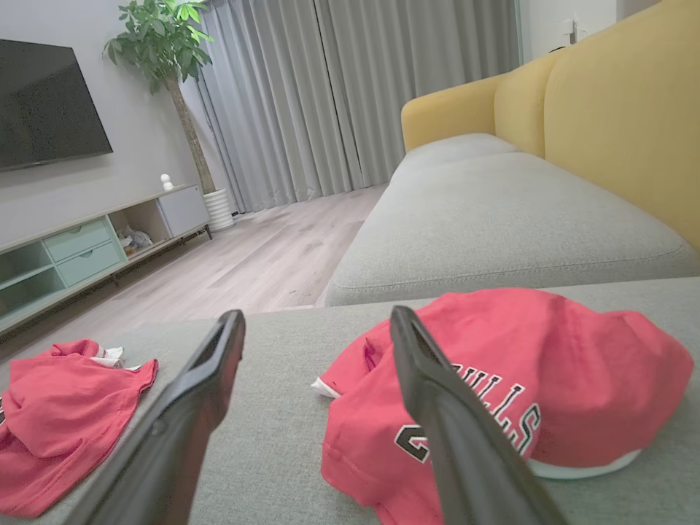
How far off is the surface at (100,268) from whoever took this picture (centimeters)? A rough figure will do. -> 206 cm
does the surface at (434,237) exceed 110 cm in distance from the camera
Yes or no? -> No
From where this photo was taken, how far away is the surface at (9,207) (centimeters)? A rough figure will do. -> 185 cm
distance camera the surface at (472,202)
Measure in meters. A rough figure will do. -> 0.82 m
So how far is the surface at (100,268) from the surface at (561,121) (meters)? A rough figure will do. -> 2.39 m
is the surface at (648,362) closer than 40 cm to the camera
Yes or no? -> Yes
